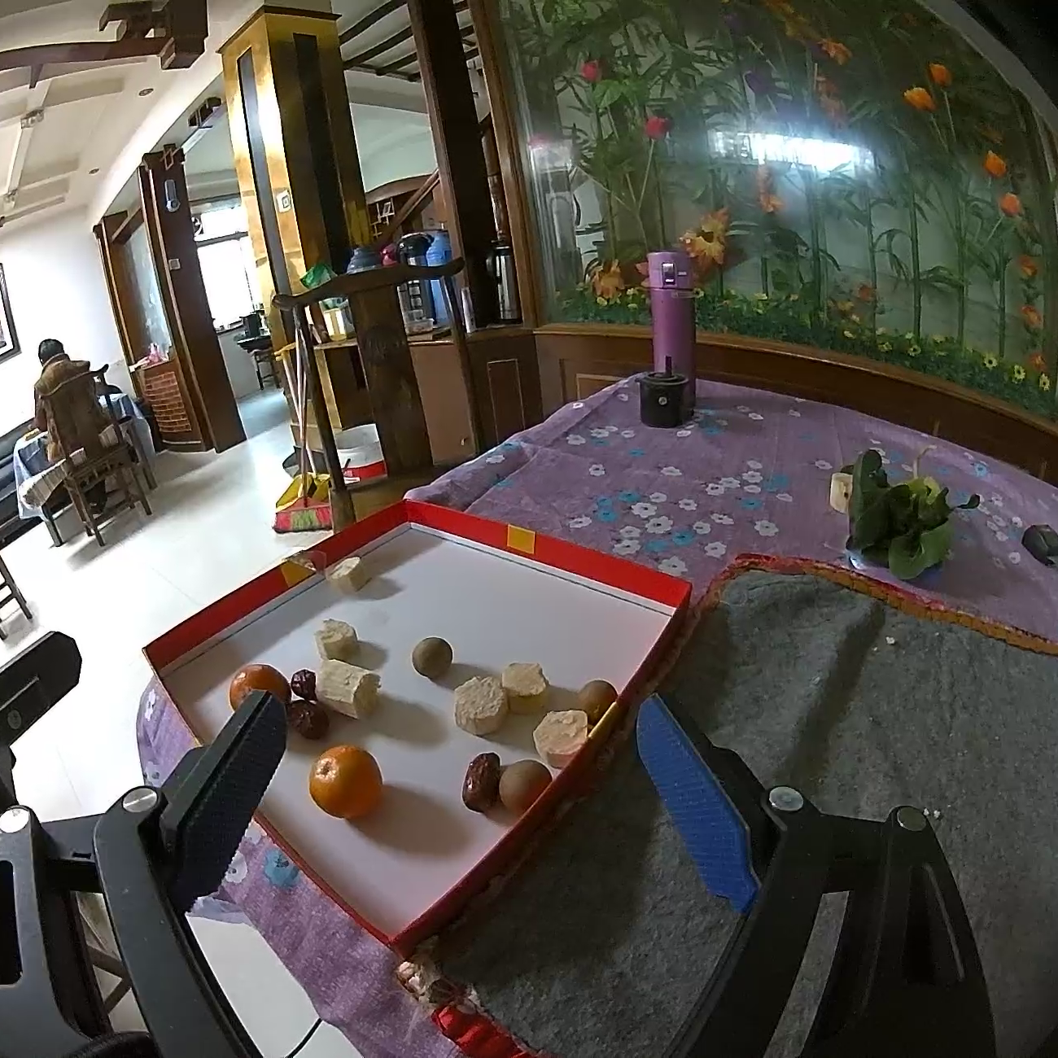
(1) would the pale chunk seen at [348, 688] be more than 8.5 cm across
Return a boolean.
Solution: false
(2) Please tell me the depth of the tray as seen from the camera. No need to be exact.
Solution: about 35 cm
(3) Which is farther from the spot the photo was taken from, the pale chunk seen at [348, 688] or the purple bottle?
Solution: the purple bottle
